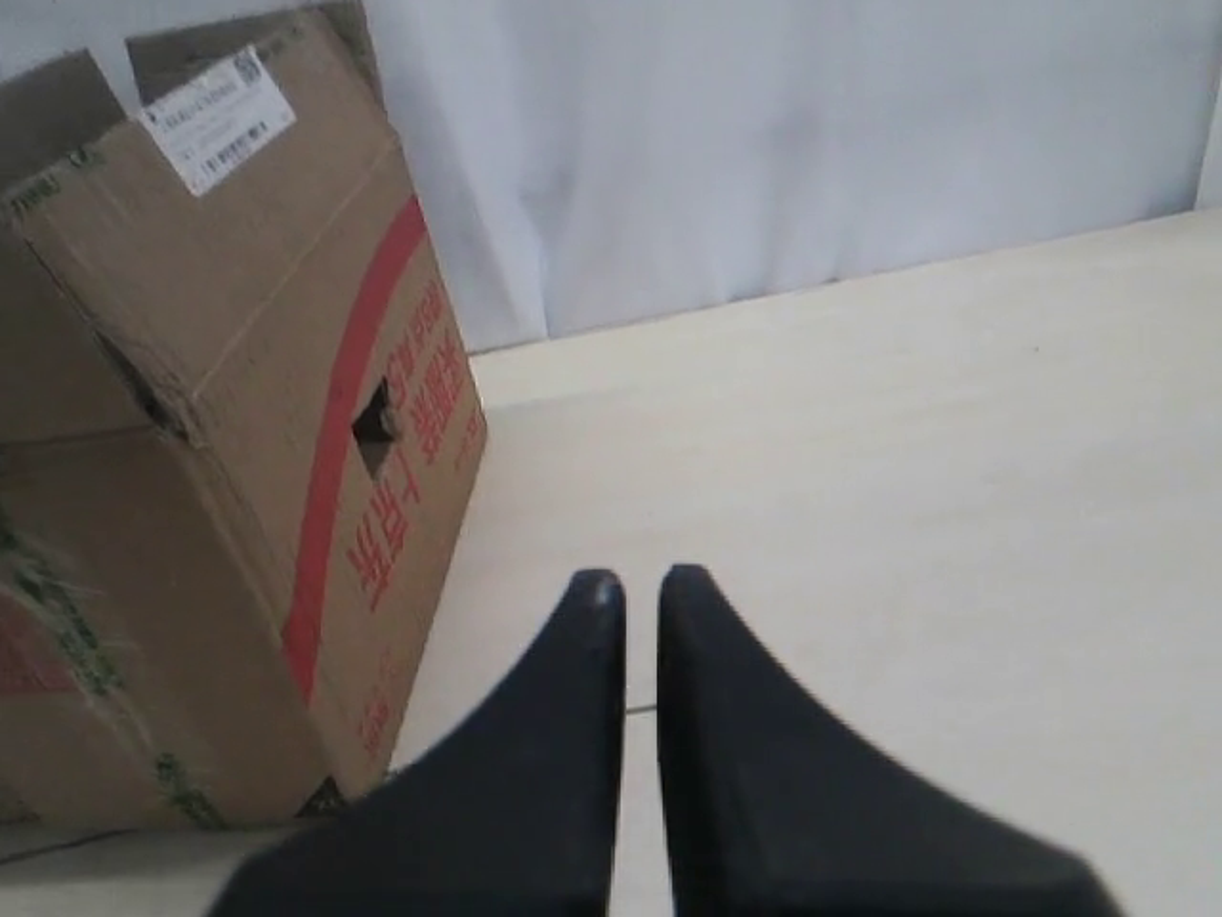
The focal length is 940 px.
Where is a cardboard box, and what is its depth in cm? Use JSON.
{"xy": [243, 419], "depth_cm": 30.1}
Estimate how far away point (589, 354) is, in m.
0.645
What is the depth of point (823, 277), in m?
0.664
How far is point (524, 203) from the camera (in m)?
0.628
